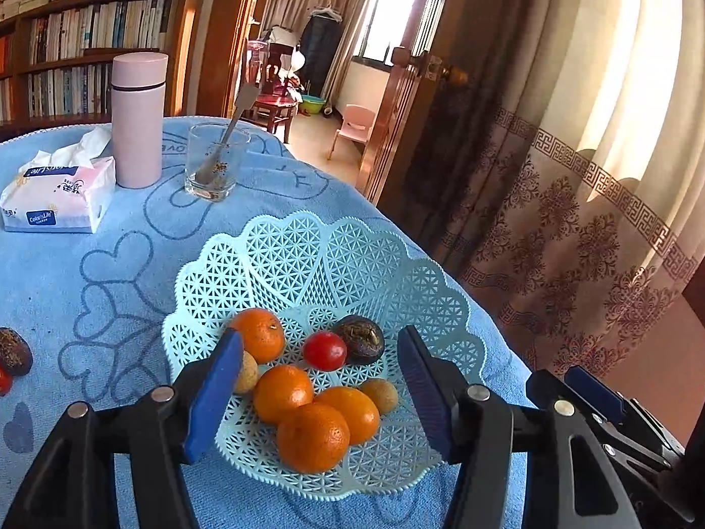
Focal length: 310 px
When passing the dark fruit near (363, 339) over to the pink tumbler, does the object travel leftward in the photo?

yes

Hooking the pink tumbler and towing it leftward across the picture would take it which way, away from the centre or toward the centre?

away from the centre

